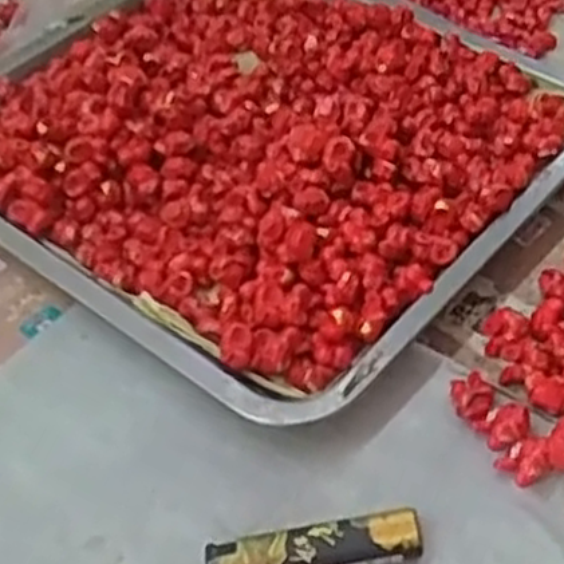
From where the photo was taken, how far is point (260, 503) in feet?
1.30

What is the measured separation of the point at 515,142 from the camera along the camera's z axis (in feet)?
1.60

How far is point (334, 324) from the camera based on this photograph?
0.43m

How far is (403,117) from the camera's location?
50.8 centimetres

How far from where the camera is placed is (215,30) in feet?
1.96

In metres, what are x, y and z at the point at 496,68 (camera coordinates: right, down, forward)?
(0.116, -0.116, 0.519)

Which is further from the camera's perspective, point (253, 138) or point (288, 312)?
point (253, 138)

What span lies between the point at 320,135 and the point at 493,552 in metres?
0.22

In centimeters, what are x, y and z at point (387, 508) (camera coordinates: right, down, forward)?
(4.2, 9.0, 39.1)

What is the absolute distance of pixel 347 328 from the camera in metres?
0.43

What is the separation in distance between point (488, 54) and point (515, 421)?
0.733 ft

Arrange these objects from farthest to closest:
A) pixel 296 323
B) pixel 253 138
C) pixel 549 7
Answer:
pixel 549 7 > pixel 253 138 > pixel 296 323

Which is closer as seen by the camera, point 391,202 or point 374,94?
point 391,202

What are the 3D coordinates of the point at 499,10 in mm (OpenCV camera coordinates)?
(133, -167, 586)

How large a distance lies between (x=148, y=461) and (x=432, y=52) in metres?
0.28

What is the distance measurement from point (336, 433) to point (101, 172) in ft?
0.60

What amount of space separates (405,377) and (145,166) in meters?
0.17

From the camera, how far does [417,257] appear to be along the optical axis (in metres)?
0.45

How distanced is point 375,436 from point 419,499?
0.04 metres

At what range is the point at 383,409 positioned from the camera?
425mm

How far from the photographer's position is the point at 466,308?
0.45m

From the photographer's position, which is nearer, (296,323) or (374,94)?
(296,323)

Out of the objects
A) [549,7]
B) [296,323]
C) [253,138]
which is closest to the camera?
[296,323]
